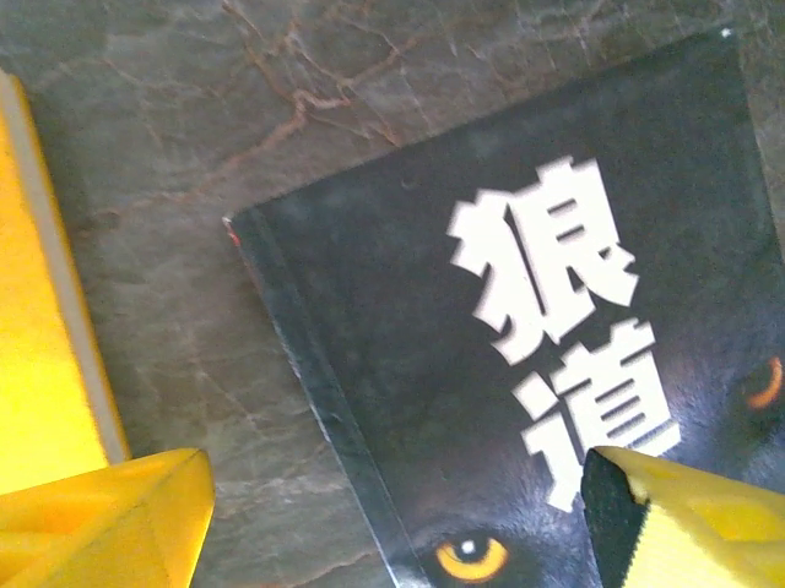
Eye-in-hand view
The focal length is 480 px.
Operator: To get the yellow cartoon book at (61, 431) over to the black wolf-cover book at (546, 282), would it have to go right or left in the image?
a) right b) left
Robot: a)
Operator: From the yellow cartoon book at (61, 431), which vertical direction in the image leads to the black wolf-cover book at (546, 282)? Pick up or down.
a) up b) down
Robot: a)
Operator: Is a 20 mm forward movement of the gripper going to undershoot the black wolf-cover book at (546, 282) with the fingertips?
a) No b) Yes
Robot: b)
